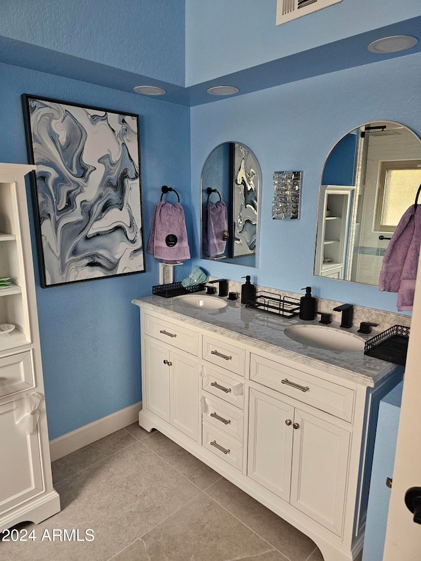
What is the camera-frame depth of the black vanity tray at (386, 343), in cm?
178.9
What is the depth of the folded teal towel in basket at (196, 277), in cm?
287.1
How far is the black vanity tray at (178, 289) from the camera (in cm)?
282.0
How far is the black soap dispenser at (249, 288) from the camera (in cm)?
253.5
